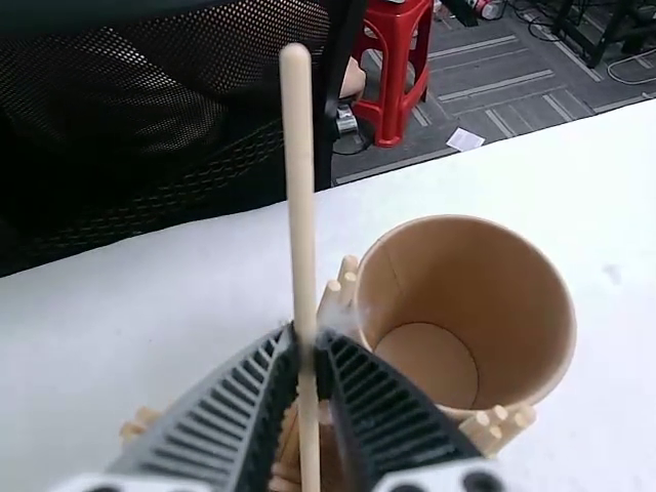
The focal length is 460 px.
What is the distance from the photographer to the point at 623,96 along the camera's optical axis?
1584 mm

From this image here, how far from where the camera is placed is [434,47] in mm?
1727

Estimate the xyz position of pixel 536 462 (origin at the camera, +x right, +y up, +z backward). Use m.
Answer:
(0.133, -0.137, -0.295)

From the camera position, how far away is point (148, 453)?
0.08 m

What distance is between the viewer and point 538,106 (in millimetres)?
1558

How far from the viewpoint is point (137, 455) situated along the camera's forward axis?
0.08 m

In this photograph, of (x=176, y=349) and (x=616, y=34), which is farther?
(x=616, y=34)

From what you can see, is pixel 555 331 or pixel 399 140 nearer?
pixel 555 331

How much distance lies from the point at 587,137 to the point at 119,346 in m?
0.46

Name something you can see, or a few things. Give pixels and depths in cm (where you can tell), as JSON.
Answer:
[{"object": "single wooden chopstick", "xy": [297, 175], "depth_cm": 11.2}, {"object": "paper cup", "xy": [410, 273]}]

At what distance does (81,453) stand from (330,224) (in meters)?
0.24

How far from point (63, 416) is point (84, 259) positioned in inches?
4.86

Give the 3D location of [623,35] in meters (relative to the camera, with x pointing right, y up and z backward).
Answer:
(1.068, 0.765, -1.662)

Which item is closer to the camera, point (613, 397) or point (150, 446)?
point (150, 446)

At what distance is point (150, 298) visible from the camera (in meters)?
0.35

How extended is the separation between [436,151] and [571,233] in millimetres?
1109

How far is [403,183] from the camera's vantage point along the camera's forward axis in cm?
41.7

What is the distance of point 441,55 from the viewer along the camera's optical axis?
1702 mm
